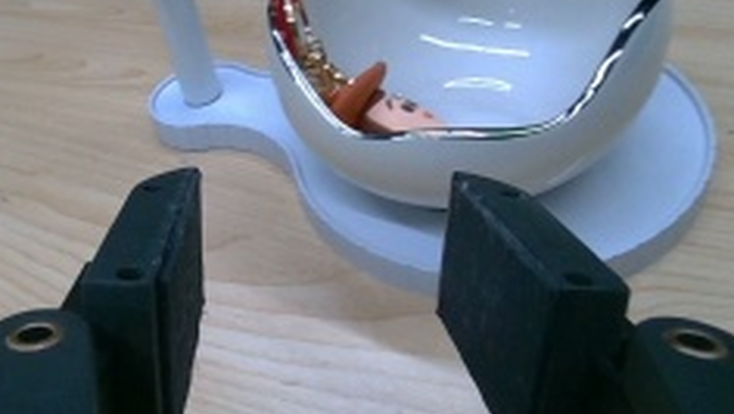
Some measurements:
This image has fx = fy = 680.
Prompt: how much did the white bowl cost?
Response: can't tell from the photo

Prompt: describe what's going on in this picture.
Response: two black gripper fingers are open in front of a shiny white bowl with a dark, reflective rim. the bowl holds a few small things, including something orange-brown and pointed and some gold-coloured bits, and it sits on a pale base with an upright post. it's all on a light wood-grain surface.

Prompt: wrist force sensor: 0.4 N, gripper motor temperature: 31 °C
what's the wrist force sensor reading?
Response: 0.4 N

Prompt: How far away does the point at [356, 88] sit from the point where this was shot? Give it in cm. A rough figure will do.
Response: 24 cm

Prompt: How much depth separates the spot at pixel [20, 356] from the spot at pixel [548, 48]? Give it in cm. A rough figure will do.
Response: 22 cm

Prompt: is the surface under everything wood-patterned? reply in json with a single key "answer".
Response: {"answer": "yes"}

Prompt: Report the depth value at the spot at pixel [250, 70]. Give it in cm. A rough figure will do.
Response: 35 cm

